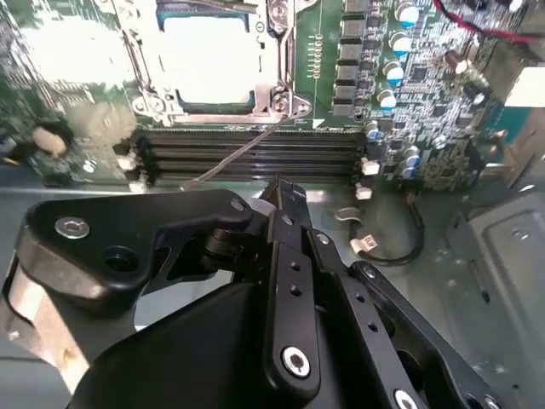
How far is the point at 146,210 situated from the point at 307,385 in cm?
5.5

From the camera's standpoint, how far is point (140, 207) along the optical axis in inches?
3.35

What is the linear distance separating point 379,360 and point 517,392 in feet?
0.36

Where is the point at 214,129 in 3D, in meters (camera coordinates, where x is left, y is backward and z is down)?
(0.035, -0.202, -0.044)

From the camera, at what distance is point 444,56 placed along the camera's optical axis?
0.16m

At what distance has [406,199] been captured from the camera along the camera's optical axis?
216 mm

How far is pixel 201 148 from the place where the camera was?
21.2cm

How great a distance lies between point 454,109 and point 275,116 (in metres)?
0.10

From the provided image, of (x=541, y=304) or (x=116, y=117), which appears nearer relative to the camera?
(x=541, y=304)

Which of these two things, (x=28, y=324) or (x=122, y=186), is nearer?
(x=28, y=324)

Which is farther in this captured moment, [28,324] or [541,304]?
[541,304]

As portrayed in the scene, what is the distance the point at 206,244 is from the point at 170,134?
0.407 feet

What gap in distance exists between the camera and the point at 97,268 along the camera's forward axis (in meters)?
0.06

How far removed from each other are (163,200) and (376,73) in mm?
133

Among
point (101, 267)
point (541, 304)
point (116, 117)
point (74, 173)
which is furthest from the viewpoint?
point (74, 173)

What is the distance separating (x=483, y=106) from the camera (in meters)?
0.18

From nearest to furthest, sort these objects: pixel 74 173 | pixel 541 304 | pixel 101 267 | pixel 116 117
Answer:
pixel 101 267 < pixel 541 304 < pixel 116 117 < pixel 74 173

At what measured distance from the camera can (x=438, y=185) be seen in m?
0.22

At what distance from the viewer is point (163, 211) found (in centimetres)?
8.8

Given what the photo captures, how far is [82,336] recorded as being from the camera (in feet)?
0.20

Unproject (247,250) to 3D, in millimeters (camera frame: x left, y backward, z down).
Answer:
(8, -111, 15)

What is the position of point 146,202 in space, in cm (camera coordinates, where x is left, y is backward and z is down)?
(3.3, -8.8, 0.0)

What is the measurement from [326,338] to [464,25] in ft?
0.49
